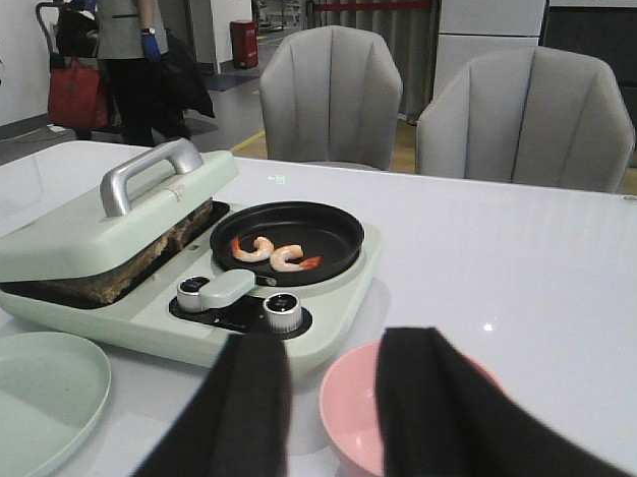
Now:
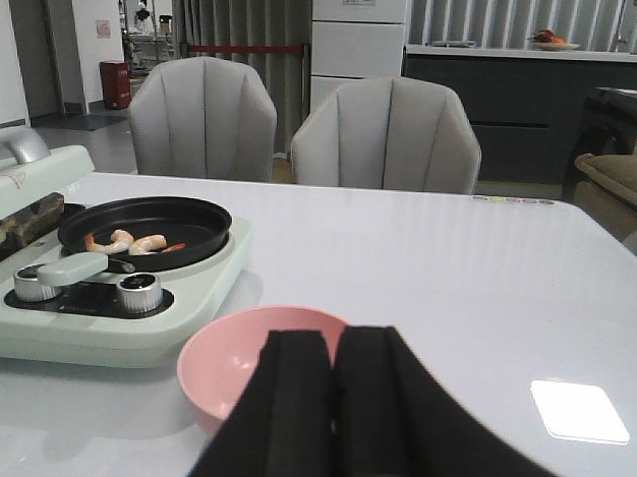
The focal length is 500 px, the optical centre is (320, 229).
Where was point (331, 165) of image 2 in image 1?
[458, 146]
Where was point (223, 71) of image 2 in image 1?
[350, 41]
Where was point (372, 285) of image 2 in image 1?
[505, 305]
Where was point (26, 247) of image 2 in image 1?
[183, 250]
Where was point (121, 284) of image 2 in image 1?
[267, 304]
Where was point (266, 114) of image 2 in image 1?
[391, 85]
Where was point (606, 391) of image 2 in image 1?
out of view
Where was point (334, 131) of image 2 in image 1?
[464, 109]
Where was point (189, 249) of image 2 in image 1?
[326, 267]
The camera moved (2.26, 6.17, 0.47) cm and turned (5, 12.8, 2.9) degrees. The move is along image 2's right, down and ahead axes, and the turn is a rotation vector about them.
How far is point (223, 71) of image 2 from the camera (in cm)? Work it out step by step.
Match in image 1: (350, 41)
Lens distortion: small
Without the rotation = (350, 41) rotated by (-5, -12.8, -2.9) degrees = (230, 89)
Disparity in y = 89 - 71 = 18 px
Pixels from centre = 89 - 229 = -140 px
Depth = (focal length * move down - pixels from centre * move ahead) / disparity = (500 * 6.17 - (-140) * 0.47) / 18 = (3085 - (-65.8)) / 18 = 3150.8 / 18 = 175.0 cm
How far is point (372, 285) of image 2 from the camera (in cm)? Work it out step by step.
Match in image 1: (505, 305)
Lens distortion: small
Without the rotation = (505, 305) rotated by (-5, -12.8, -2.9) degrees = (392, 339)
Disparity in y = 339 - 285 = 54 px
Pixels from centre = 339 - 229 = 110 px
Depth = (focal length * move down - pixels from centre * move ahead) / disparity = (500 * 6.17 - 110 * 0.47) / 54 = (3085 - 51.7) / 54 = 3033.3 / 54 = 56.2 cm
